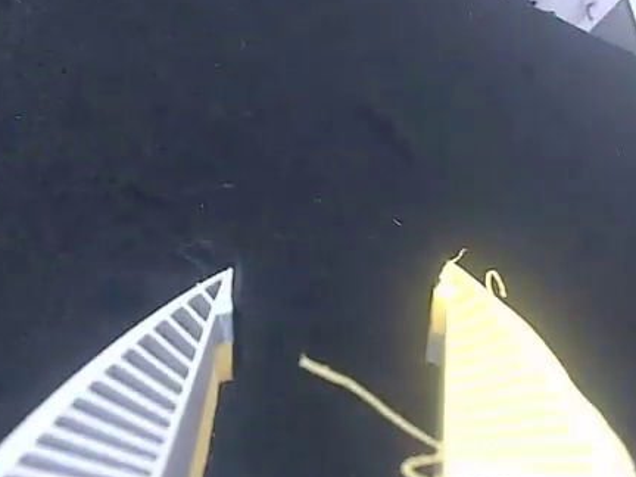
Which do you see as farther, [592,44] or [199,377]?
[592,44]

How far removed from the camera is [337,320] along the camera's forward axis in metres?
0.247

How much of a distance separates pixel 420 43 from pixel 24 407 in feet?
0.911

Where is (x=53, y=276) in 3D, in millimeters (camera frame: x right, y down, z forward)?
(-85, 12, 217)

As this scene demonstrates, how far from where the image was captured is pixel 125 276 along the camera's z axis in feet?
0.742

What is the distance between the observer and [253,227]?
10.13 inches

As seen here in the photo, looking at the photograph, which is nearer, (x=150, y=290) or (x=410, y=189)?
(x=150, y=290)

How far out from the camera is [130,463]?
8.7cm

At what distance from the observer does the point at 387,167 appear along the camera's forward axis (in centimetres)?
30.5

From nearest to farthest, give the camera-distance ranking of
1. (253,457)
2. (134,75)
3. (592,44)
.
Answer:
(253,457) → (134,75) → (592,44)

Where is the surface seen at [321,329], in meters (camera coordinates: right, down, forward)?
(0.001, 0.032, 0.242)

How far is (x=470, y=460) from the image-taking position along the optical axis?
8.8 centimetres

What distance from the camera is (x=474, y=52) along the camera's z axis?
38.8 centimetres

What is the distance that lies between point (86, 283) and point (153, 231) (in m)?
0.032

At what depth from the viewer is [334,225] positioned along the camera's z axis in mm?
273

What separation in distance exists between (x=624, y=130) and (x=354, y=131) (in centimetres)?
18.8

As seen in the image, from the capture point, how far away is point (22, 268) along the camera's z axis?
8.47 inches

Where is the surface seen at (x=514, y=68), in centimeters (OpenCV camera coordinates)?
(11.7, -10.1, 39.4)

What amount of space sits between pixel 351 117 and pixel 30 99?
14.1 centimetres

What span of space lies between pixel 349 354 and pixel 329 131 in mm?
110

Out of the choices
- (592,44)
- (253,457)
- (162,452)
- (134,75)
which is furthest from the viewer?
(592,44)

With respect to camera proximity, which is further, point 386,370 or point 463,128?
point 463,128

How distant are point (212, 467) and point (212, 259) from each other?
72 mm
